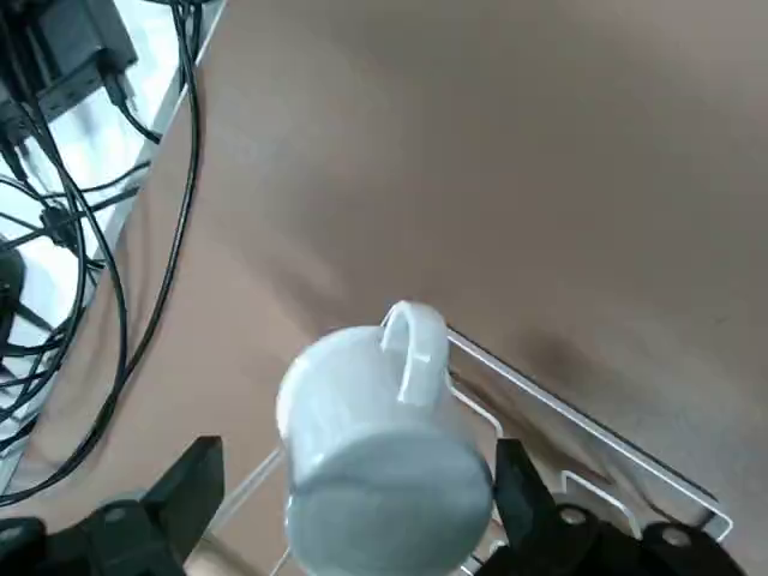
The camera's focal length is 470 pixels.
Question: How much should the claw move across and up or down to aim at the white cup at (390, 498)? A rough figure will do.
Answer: Right by 1 cm / down by 0 cm

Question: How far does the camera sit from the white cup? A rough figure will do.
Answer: Approx. 13 cm

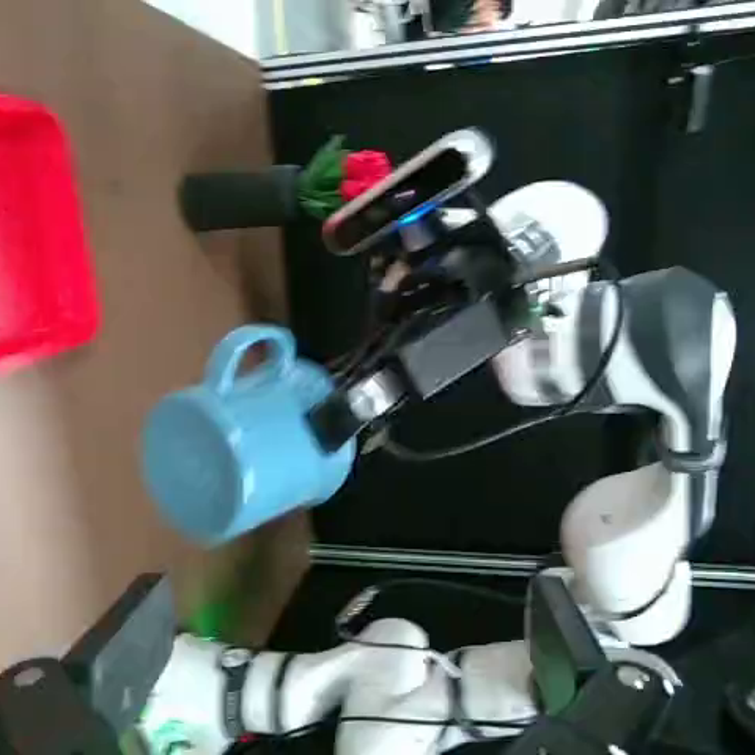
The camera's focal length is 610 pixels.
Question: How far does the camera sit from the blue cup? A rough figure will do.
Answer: Approx. 31 cm

